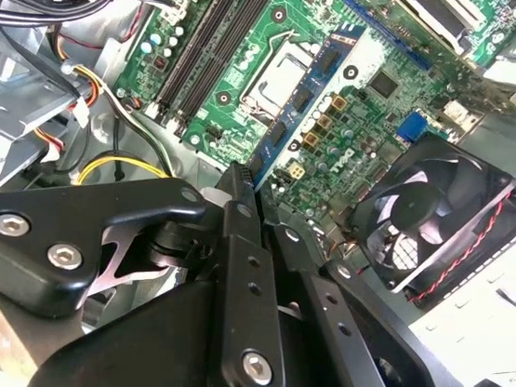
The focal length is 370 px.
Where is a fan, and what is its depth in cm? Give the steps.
Pixel: (416, 222)
Edges: (374, 269), (475, 157)
Apparent span = √((475 − 374)² + (269 − 157)²) = 151 px
Actual span ≈ 9.3 cm
Distance = focal length × actual span ÷ apparent span = 370 × 9.3 ÷ 151 = 22.8 cm
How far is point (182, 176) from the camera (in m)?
0.35
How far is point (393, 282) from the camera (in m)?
0.23
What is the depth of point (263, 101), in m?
0.31
